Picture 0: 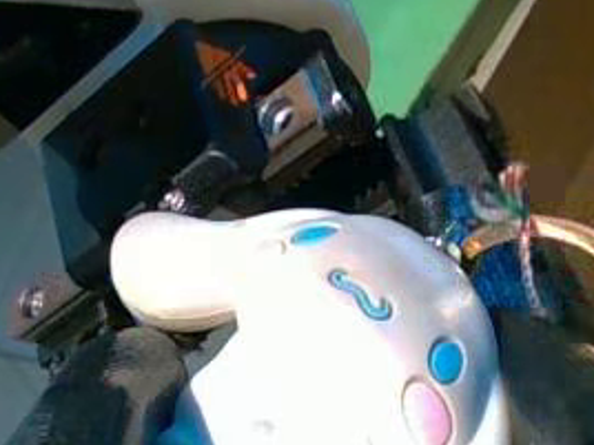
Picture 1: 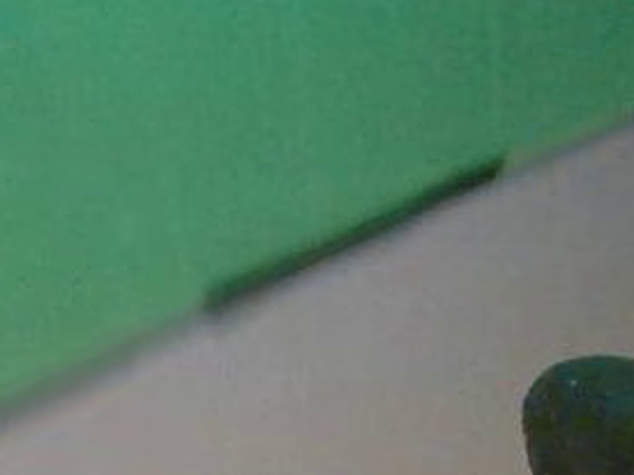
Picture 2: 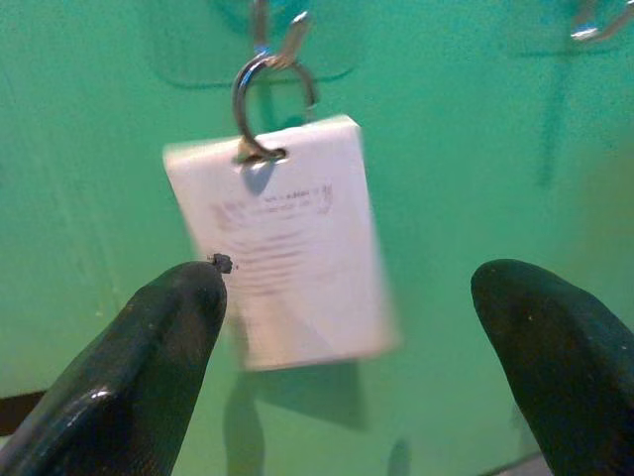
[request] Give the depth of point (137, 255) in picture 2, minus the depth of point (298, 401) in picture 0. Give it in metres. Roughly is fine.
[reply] 0.05 metres.
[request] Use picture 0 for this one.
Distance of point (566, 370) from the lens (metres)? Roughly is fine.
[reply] Roughly 0.08 metres.
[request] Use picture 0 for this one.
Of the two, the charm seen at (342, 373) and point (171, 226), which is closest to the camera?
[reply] The charm seen at (342, 373).
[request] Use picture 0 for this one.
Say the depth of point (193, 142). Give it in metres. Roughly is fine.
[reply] Roughly 0.13 metres.
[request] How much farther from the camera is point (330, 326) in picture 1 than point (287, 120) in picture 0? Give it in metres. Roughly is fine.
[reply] 0.41 metres.
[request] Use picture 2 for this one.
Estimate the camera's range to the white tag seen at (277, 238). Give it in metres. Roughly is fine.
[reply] Roughly 0.12 metres.
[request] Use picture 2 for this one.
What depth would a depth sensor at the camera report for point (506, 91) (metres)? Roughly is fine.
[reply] Roughly 0.14 metres.
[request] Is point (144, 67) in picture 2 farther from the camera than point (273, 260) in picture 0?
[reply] Yes.
